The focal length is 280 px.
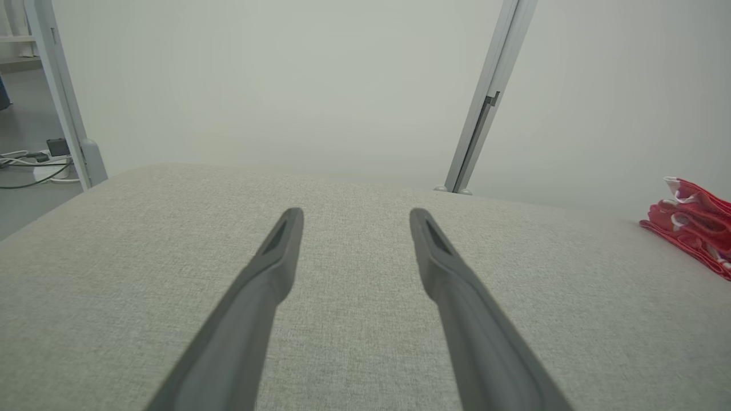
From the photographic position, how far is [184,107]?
27.33 inches

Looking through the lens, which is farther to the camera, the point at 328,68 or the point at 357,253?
the point at 328,68

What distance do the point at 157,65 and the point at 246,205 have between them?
21.87 inches

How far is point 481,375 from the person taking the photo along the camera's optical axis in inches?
2.14

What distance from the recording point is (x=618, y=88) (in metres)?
0.642

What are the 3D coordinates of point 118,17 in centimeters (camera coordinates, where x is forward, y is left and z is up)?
(60.0, 55.3, 40.0)

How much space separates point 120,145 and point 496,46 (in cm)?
99.2

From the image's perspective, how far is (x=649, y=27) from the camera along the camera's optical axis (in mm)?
576

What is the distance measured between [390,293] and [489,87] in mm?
598

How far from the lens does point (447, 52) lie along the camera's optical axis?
61.8 cm

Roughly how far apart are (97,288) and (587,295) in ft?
1.471

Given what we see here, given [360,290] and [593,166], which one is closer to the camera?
[360,290]

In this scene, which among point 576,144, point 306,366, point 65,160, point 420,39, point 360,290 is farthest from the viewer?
point 65,160

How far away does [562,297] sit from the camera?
0.273 metres

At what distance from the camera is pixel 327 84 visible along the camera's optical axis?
2.160 ft

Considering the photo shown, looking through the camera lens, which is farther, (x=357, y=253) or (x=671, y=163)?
(x=671, y=163)

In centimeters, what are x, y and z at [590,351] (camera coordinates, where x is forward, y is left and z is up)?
(22.4, -18.7, -13.0)

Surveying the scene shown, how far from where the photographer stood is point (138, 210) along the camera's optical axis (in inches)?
12.45

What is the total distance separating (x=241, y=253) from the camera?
272 millimetres

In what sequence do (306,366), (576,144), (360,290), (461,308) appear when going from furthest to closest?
(576,144) > (360,290) > (306,366) > (461,308)

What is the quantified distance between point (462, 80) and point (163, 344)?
69.2cm

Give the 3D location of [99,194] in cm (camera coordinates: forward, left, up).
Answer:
(34.9, 34.1, 0.2)

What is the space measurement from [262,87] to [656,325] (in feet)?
2.527
